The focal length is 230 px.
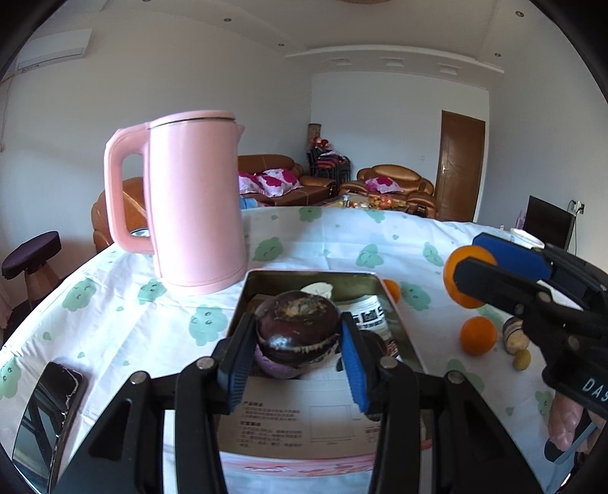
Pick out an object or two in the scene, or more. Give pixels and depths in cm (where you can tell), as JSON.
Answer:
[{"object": "phone", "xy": [49, 410]}, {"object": "open metal tin", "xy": [374, 283], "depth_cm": 25.6}, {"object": "brown fruit", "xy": [516, 334]}, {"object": "dark purple round fruit", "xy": [296, 315], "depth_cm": 10.5}, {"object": "tall pink kettle", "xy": [194, 205], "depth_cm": 24.8}]

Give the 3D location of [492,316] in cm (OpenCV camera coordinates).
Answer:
(28.6, 8.3, 24.3)

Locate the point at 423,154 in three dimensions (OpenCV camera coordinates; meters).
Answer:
(2.296, -1.921, 3.446)

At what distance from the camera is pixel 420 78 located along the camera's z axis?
9.324 ft

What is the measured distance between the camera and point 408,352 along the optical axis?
0.532 ft

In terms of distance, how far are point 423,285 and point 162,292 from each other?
38.2 cm

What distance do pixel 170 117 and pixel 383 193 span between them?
3381 mm

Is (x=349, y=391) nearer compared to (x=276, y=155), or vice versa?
(x=349, y=391)

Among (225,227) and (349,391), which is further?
(225,227)

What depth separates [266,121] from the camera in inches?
125.18

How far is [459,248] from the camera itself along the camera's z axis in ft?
0.354

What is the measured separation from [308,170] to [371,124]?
155.4cm

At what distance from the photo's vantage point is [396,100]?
3.280 metres

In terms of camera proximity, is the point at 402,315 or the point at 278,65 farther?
the point at 278,65

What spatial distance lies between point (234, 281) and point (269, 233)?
5.16 inches

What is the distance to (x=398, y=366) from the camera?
7.3 centimetres

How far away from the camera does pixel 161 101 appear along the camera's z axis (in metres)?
1.714

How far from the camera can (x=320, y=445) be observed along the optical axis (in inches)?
4.94
